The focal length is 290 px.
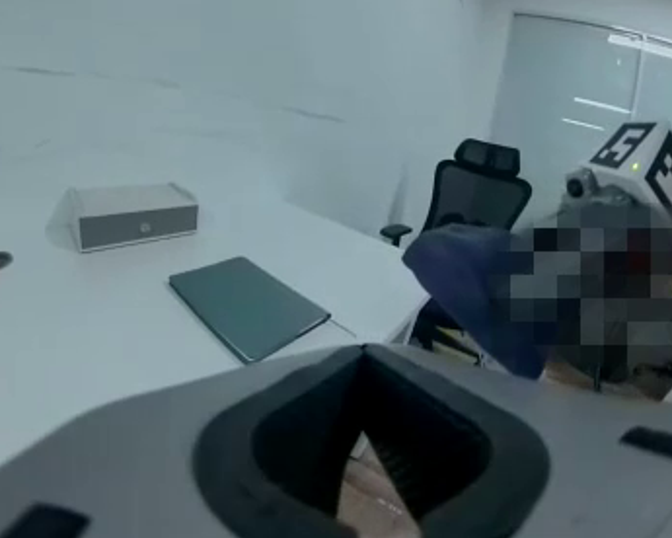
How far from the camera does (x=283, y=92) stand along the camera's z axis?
71.4cm

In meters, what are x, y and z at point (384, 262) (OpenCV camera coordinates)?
(0.106, -0.013, 0.642)

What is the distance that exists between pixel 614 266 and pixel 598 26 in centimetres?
254.8

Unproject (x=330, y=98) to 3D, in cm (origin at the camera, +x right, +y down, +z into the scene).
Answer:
(-2.6, -55.5, 85.4)

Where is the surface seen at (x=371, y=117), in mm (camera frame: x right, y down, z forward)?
(138, -604, 1066)

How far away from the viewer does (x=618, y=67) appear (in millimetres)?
1192

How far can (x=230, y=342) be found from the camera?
13.48 inches

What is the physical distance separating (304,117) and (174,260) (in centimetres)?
58.9

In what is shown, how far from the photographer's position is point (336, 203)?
1144 millimetres

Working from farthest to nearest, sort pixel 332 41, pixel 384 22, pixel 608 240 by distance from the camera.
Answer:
pixel 384 22
pixel 332 41
pixel 608 240

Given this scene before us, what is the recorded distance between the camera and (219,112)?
0.611 meters

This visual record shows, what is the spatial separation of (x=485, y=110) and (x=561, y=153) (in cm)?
66.4

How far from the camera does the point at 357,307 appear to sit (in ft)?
1.543

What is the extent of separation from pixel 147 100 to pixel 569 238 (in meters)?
0.709

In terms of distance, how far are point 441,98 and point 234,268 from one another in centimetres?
163.2

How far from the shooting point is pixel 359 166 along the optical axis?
1150 millimetres

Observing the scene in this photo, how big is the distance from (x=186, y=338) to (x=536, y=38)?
267.0 cm

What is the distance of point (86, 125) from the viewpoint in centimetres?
41.6

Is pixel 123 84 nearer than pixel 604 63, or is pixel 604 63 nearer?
pixel 123 84

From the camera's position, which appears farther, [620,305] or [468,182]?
[468,182]

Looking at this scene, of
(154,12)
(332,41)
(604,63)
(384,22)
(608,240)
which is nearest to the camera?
(608,240)

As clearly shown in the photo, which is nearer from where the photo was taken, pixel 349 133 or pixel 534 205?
pixel 349 133

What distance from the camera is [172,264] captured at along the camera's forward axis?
18.37 inches
